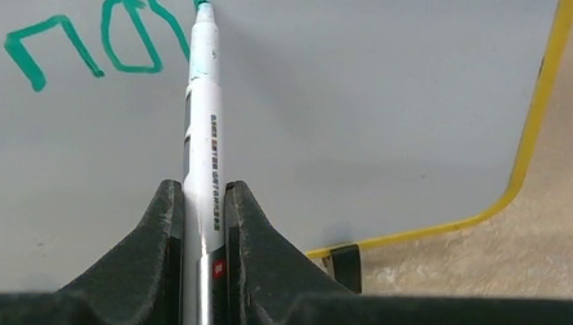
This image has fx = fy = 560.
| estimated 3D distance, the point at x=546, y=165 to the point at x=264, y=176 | 17.1 centimeters. |
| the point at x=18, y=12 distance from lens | 14.6 centimeters. |
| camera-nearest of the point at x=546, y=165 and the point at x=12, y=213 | The point at x=12, y=213. |
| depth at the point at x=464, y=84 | 19.4 centimeters. |
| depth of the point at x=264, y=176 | 21.3 centimeters. |
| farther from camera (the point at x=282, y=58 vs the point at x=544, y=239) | The point at x=544, y=239. |
